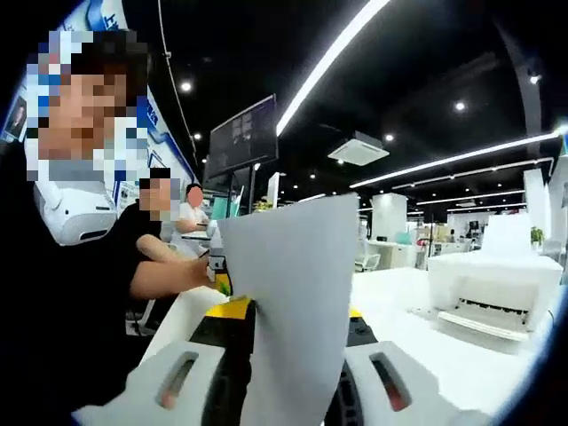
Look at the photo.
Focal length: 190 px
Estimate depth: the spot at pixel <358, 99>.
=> Roughly 2.23 metres from the viewpoint.
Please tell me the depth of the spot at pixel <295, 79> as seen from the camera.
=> I'd estimate 2.06 metres.
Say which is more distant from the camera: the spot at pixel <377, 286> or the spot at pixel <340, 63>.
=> The spot at pixel <340, 63> is further.
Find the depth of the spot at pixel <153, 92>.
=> Around 1.69 metres.
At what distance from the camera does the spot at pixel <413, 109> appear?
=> It's 2.03 metres away.
